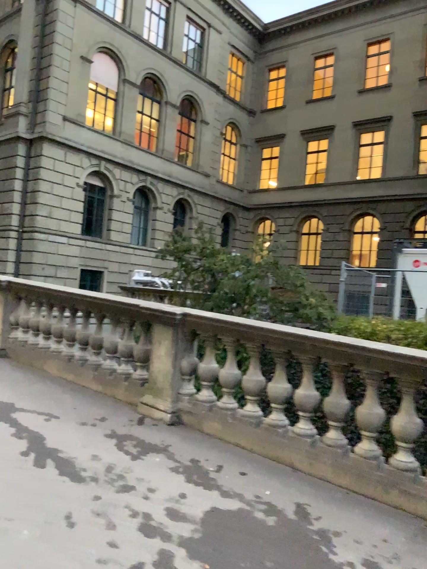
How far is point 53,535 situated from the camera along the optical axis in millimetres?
2502

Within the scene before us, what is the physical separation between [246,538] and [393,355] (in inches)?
58.8

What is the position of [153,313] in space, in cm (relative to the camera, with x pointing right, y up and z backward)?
(-58, -34, -461)

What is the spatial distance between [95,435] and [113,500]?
1.04 meters

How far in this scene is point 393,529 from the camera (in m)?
2.89

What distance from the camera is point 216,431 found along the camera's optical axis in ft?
13.5

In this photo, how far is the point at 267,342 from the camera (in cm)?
389

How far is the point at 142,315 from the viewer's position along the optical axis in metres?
4.81

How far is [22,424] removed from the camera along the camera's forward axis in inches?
157

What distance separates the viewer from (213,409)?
4.19 metres

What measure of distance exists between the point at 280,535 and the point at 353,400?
1.15 m

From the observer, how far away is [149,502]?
2.94 meters

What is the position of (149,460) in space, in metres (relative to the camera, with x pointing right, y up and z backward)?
(-0.47, -1.36, -3.54)

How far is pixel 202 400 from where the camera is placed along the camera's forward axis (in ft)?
14.0

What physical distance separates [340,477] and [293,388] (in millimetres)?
718

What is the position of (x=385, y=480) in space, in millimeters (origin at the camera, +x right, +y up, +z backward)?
(1174, -1378, -3234)

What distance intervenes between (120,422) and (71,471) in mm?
999
